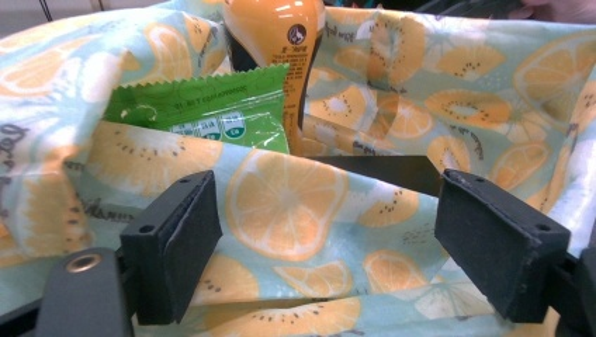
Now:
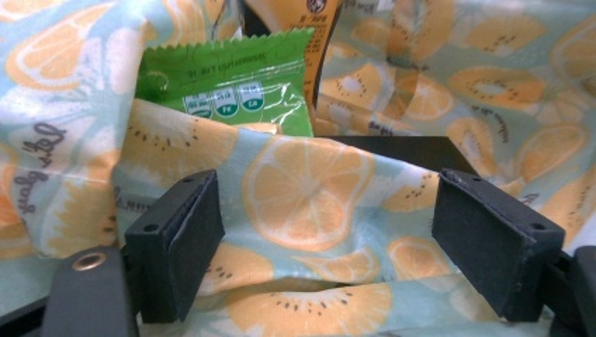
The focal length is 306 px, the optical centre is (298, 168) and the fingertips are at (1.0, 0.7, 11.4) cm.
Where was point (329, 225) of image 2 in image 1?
[305, 238]
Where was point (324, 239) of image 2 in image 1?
[300, 251]
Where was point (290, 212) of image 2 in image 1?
[269, 223]
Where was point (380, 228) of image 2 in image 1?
[356, 242]
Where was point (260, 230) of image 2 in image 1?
[242, 240]
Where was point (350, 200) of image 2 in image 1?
[327, 215]
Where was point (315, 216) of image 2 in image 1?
[292, 229]
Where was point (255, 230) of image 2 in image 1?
[237, 240]
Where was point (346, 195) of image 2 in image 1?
[323, 211]
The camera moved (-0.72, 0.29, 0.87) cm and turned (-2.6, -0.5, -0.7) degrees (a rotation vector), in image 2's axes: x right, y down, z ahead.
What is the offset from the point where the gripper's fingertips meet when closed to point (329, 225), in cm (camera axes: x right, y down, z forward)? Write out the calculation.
In image 1: (305, 238)
Lens distortion: small
With the camera's turn undone = (305, 238) rotated by (2.6, 0.5, 0.7) degrees = (307, 224)
Parallax in x = 307 − 329 = -22 px
Pixels from centre = 307 − 298 = 9 px
Depth = (focal length × move right − pixels from centre × move ahead) / parallax = (306 × (-0.72) − 9 × 0.87) / (-22) = (-220.32 − 7.83) / (-22) = -228.15 / (-22) = 10.4 cm
Right of the camera = (x − centre x) × depth / focal length = (329 − 298) × 10.4 / 306 = 1.1 cm
Down from the camera = (y − centre y) × depth / focal length = (225 − 168) × 10.4 / 306 = 1.9 cm
Offset = (right, down, depth) − fingertips = (1.1, 1.9, 10.4) − (1.0, 0.7, 11.4) = (0.1, 1.2, -1.0) cm
Between the fingers? yes
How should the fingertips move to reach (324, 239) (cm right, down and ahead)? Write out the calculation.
In image 1: (300, 251)
Lens distortion: small
With the camera's turn undone = (300, 251) rotated by (2.6, 0.5, 0.7) degrees = (302, 236)
Parallax in x = 302 − 324 = -22 px
Pixels from centre = 302 − 298 = 4 px
Depth = (focal length × move right − pixels from centre × move ahead) / parallax = (306 × (-0.72) − 4 × 0.87) / (-22) = (-220.32 − 3.48) / (-22) = -223.8 / (-22) = 10.2 cm
Right of the camera = (x − centre x) × depth / focal length = (324 − 298) × 10.2 / 306 = 0.9 cm
Down from the camera = (y − centre y) × depth / focal length = (239 − 168) × 10.2 / 306 = 2.4 cm
Offset = (right, down, depth) − fingertips = (0.9, 2.4, 10.2) − (1.0, 0.7, 11.4) = (-0.1, 1.7, -1.2) cm
Between the fingers? maybe
